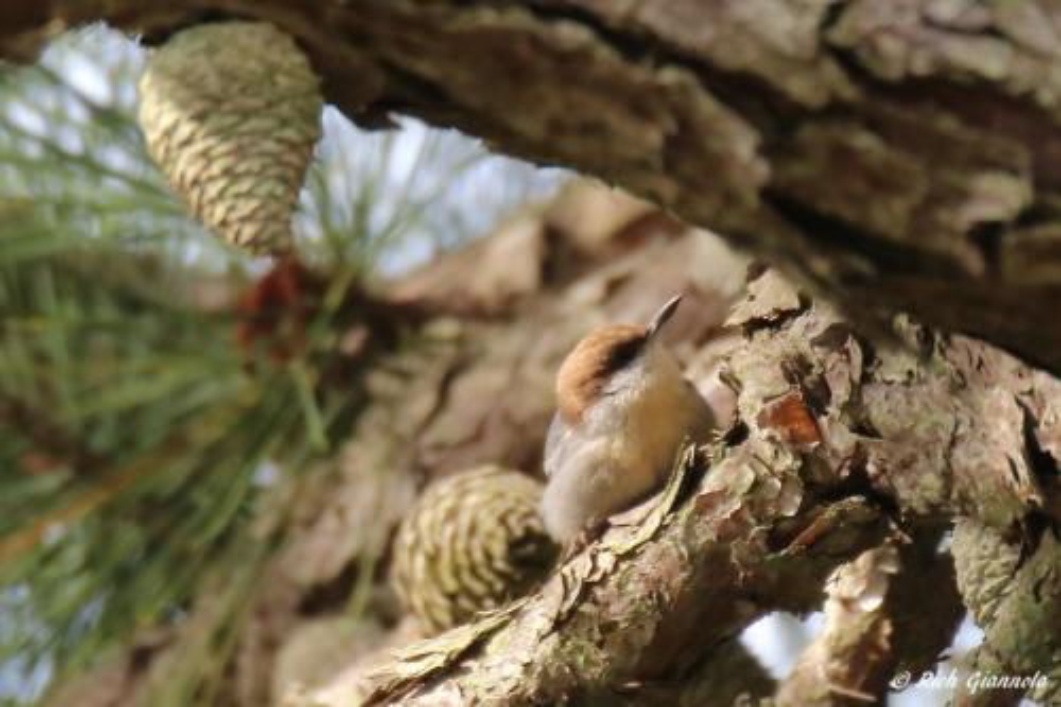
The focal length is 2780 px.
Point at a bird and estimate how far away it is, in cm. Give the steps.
Pixel: (616, 425)
Edge pixels: (563, 542), (677, 296)
Apparent span = sqrt((677 - 563)**2 + (542 - 296)**2) = 271 px
True span ~ 7.9 cm
Distance = focal length * true span / apparent span = 2780 * 7.9 / 271 = 81.0 cm
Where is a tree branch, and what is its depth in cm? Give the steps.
Pixel: (758, 516)
Edge pixels: (370, 701), (1019, 364)
Apparent span = sqrt((1019 - 370)**2 + (701 - 364)**2) = 731 px
True span ~ 17.2 cm
Distance = focal length * true span / apparent span = 2780 * 17.2 / 731 = 65.4 cm
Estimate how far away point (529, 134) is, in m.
0.52
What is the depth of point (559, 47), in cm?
50.5
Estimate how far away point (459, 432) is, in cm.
102.2
